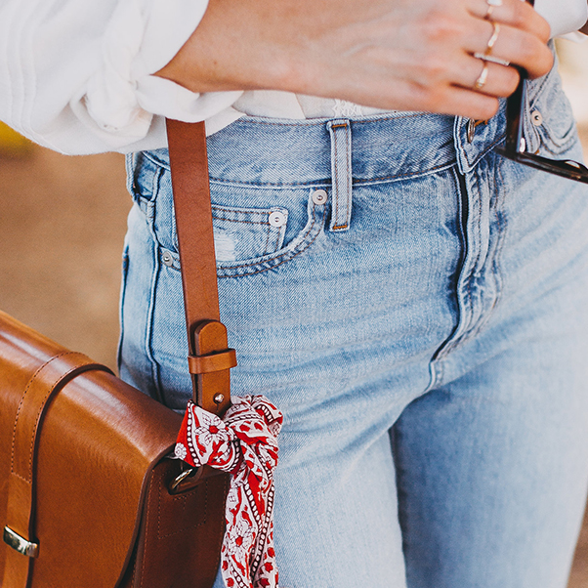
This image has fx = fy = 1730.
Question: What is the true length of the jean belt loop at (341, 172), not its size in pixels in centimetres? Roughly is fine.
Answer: About 7 cm

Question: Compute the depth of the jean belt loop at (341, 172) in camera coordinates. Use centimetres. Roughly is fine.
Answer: About 104 cm

